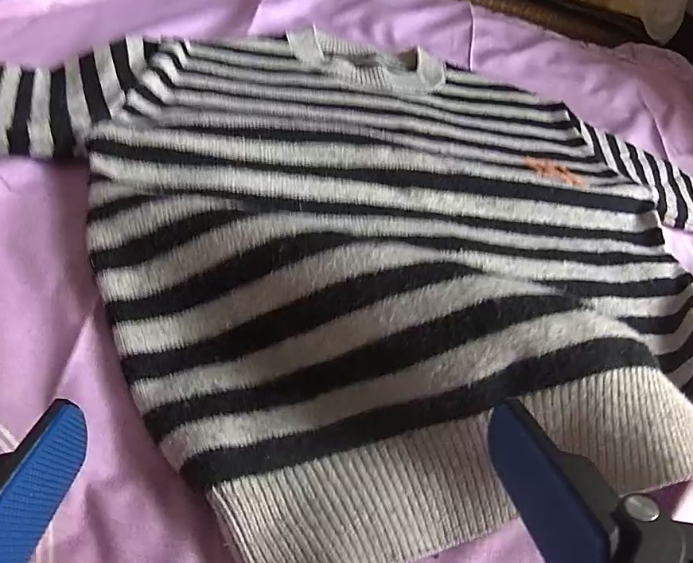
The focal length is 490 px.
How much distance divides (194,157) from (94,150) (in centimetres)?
6.1

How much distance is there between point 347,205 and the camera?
0.277 meters

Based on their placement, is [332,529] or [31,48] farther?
[31,48]

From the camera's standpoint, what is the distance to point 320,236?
0.240 metres

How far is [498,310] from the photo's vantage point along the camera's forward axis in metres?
0.215

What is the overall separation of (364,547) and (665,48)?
1.025m

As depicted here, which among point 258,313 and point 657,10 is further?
point 657,10

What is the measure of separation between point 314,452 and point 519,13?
2.648 ft

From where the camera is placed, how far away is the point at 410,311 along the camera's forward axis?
0.219 m

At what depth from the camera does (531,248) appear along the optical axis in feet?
0.984

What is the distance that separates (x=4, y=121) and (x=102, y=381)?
0.206m

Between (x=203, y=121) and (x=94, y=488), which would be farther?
(x=203, y=121)

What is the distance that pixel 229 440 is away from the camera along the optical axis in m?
0.188

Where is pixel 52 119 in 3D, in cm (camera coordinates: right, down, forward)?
(-19.1, -10.7, 26.7)

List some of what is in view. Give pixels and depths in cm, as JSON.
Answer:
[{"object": "small black-and-grey striped sweater", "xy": [353, 255], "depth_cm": 23.2}]

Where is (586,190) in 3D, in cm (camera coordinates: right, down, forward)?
(19.7, -7.1, 36.0)

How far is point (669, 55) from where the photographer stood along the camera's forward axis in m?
0.667

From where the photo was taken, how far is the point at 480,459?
193 mm
